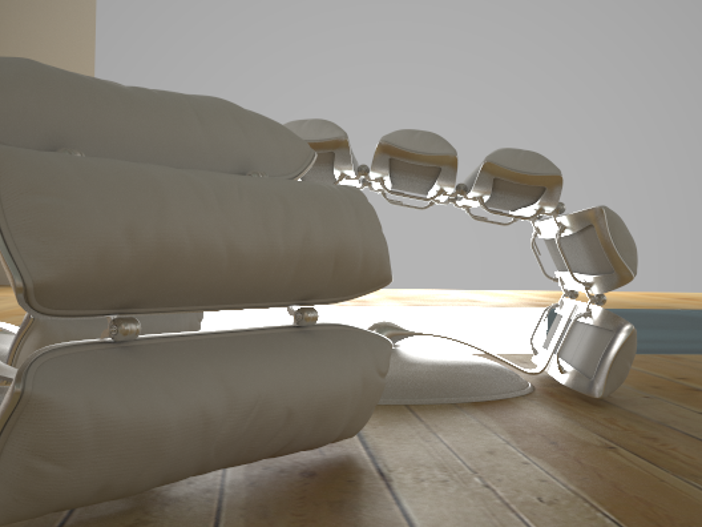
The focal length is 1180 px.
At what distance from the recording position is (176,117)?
46.9 inches

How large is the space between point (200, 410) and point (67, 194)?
0.23 meters

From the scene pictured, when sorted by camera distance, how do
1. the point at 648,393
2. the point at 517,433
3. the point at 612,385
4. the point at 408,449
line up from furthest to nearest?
the point at 648,393
the point at 612,385
the point at 517,433
the point at 408,449

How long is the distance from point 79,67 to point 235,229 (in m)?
6.83

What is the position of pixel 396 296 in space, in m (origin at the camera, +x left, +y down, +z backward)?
(-0.25, 0.18, -6.46)

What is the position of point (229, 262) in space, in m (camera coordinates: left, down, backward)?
(0.11, 0.00, -1.07)

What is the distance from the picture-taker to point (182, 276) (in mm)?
1017

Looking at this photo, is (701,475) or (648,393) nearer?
(701,475)

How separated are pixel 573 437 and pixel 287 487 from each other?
47cm

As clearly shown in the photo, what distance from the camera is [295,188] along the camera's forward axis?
119cm

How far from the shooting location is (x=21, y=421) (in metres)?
0.88

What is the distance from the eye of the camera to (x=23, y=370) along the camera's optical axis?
0.89 meters

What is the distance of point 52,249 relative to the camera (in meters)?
0.89

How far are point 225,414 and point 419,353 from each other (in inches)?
36.2

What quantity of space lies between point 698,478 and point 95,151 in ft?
2.22

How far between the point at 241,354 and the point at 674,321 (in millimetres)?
3329

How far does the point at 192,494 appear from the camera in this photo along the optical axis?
43.2 inches

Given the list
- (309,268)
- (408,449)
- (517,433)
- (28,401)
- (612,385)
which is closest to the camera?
(28,401)

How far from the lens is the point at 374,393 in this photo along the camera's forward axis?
1291 millimetres

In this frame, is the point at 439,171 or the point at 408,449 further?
the point at 439,171

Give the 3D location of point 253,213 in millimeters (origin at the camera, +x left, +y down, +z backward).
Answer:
(91, -47, -1103)

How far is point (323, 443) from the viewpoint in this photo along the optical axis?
1.24 meters

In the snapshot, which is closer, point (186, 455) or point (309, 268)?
point (186, 455)
